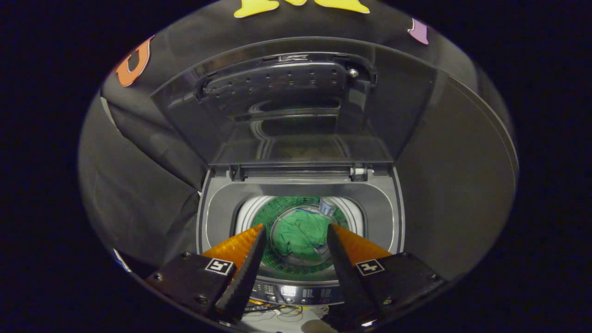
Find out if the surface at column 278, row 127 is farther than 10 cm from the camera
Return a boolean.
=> True
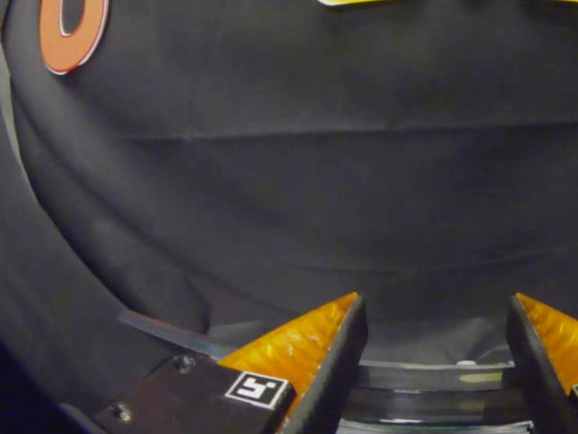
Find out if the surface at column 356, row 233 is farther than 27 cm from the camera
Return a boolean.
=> True
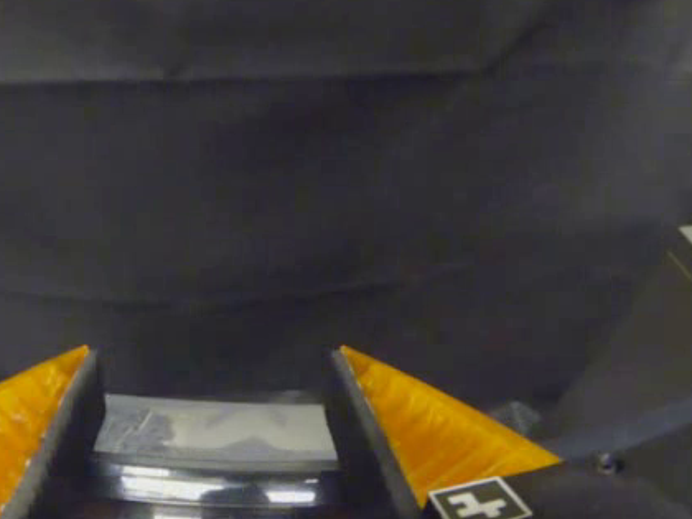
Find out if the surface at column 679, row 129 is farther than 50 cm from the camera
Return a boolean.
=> True
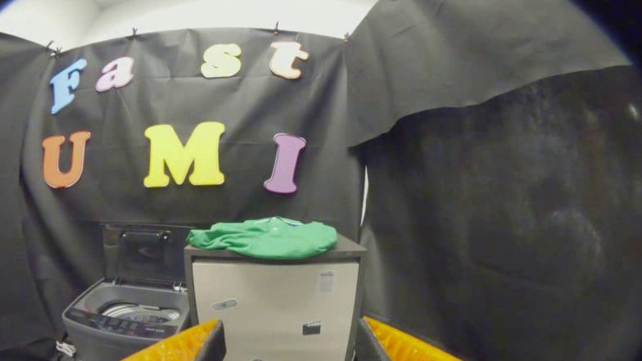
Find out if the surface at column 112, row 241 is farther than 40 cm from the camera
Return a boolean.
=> True
